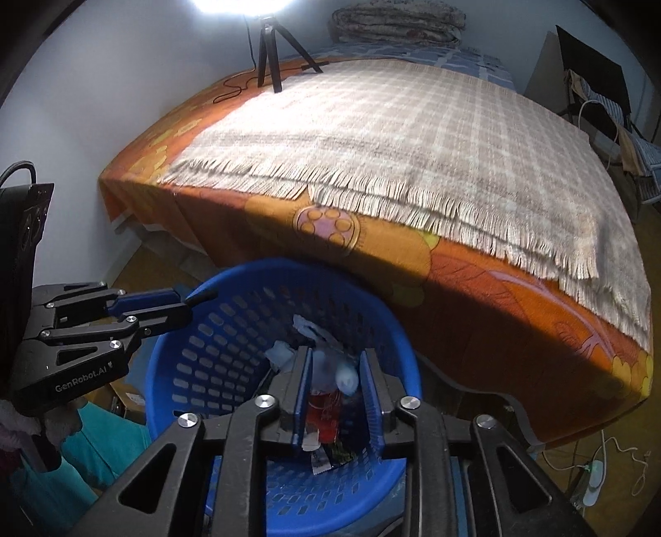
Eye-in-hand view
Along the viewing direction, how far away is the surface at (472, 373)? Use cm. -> Depth: 23.0 cm.
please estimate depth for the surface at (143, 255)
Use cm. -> It's roughly 67.6 cm from the lens.
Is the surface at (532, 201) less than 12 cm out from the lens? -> No.
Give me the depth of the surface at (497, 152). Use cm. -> 21.0 cm.
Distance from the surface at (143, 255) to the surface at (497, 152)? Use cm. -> About 94.0 cm, straight-line.
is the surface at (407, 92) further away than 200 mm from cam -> Yes.
